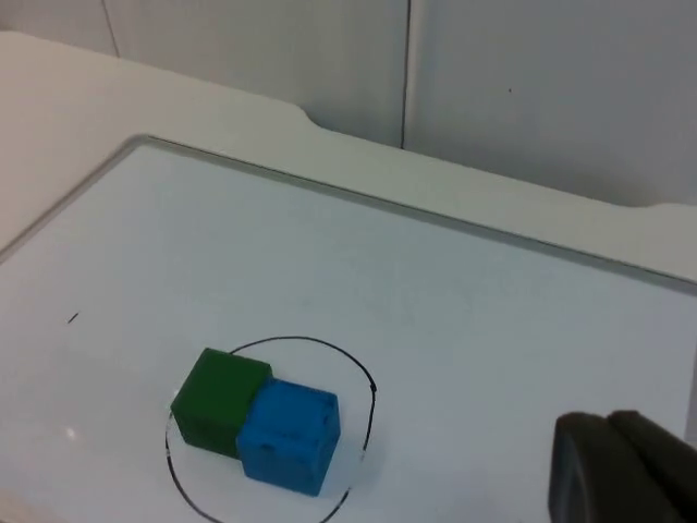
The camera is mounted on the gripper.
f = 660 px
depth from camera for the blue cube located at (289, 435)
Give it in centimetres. 40.1 cm.
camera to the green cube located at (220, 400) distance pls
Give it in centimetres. 42.2 cm.
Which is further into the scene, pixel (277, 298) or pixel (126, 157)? Pixel (126, 157).
